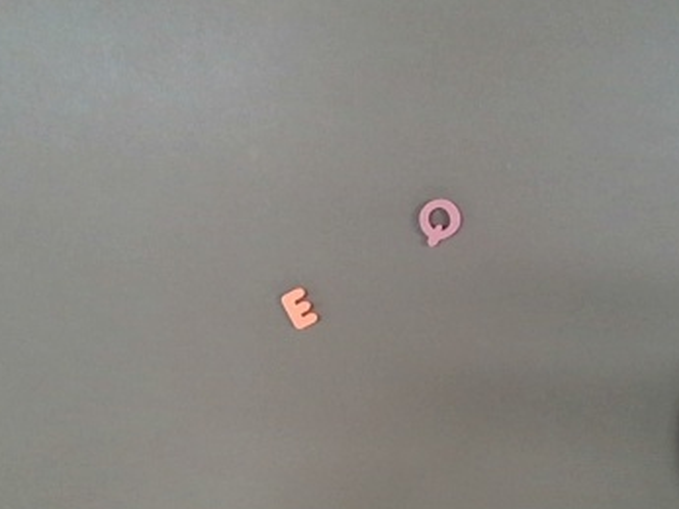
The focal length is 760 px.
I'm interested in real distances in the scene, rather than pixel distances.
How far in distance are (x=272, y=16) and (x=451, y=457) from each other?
1.291 feet

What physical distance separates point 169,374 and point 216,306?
7.4 cm

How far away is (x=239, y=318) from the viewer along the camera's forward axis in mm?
638

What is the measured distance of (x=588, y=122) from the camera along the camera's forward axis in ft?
1.993

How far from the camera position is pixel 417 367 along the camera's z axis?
638 millimetres

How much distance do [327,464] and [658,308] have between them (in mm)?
308

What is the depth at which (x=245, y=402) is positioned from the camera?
2.124 ft

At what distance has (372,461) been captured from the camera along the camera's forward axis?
65.0 cm

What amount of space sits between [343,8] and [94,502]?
47.3 cm

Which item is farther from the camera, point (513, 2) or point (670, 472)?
point (670, 472)

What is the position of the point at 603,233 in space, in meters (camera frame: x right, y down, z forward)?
(0.215, -0.016, 0.619)

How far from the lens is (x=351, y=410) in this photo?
0.645 m

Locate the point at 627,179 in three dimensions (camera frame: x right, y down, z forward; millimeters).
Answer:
(231, -60, 612)

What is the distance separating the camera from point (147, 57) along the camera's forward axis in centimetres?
61.3

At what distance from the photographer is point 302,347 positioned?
2.097ft

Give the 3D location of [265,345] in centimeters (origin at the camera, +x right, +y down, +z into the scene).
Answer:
(-6.3, 7.7, 64.0)

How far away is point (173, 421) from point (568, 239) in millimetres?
368

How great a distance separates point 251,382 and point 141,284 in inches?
4.88

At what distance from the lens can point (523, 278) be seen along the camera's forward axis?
2.052ft
